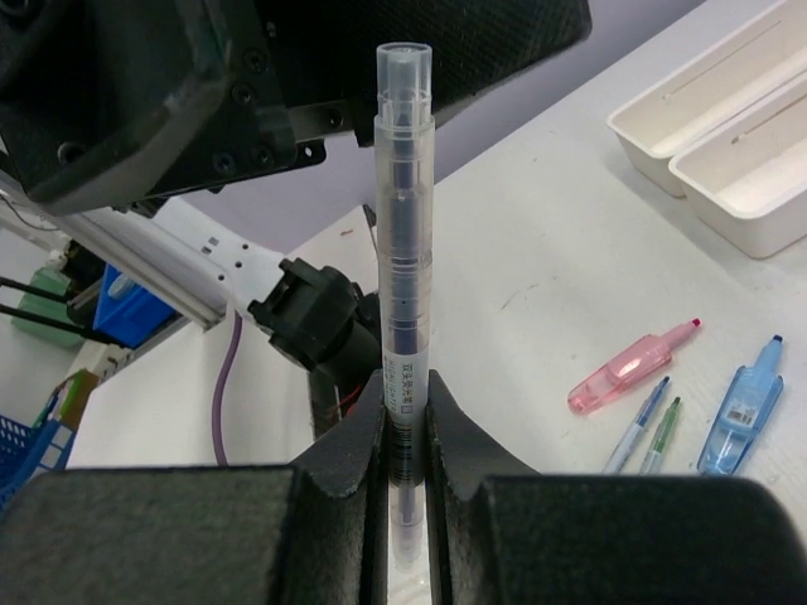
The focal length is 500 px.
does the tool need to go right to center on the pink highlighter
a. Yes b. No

a

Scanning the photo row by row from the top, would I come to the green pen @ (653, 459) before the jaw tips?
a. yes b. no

b

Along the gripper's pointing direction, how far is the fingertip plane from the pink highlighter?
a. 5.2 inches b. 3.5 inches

a

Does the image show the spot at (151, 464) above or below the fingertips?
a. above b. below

b

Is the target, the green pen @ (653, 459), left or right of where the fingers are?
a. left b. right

b

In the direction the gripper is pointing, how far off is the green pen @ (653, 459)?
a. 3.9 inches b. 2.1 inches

b

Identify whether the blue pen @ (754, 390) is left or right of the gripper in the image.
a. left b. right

b

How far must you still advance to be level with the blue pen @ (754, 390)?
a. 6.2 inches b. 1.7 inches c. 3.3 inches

c

